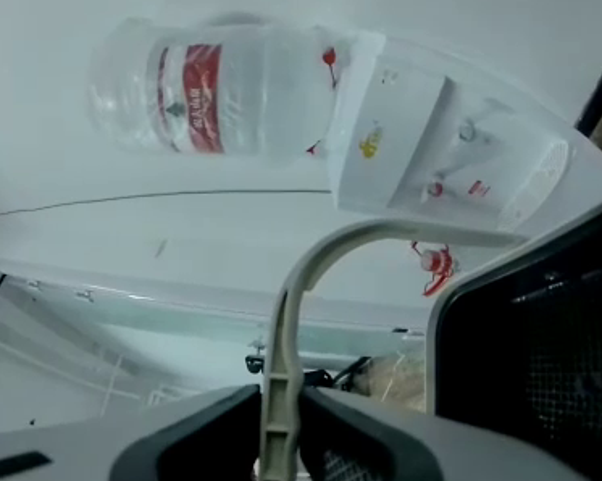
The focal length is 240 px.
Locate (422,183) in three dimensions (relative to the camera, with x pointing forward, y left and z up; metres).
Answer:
(0.424, -0.221, 0.108)

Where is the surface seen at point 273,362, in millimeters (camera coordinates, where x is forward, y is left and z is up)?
(100, 12, -54)

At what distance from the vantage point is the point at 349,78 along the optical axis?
0.351m

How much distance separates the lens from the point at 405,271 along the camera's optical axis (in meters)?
0.971

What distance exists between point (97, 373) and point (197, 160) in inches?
143.15

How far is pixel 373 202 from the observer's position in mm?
444

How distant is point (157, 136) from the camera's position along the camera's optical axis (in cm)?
39.1

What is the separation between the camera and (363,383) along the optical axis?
212.4cm

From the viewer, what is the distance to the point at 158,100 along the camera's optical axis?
1.104 ft

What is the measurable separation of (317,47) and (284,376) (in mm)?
449

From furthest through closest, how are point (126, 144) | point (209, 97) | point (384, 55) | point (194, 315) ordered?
point (194, 315)
point (126, 144)
point (209, 97)
point (384, 55)

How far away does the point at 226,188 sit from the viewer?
0.750 metres

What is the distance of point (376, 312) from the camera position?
833 millimetres

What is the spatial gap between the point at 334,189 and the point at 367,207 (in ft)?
0.228

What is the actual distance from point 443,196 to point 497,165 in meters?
0.121

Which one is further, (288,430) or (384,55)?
(384,55)

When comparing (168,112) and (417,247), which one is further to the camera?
(417,247)

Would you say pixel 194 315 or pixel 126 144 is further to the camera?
pixel 194 315

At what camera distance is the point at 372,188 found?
421 mm

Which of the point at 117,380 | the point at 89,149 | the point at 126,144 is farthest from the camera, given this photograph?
the point at 117,380

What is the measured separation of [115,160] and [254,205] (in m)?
0.480

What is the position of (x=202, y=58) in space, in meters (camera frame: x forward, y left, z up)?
(0.317, 0.144, 0.279)

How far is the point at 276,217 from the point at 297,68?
0.527 meters
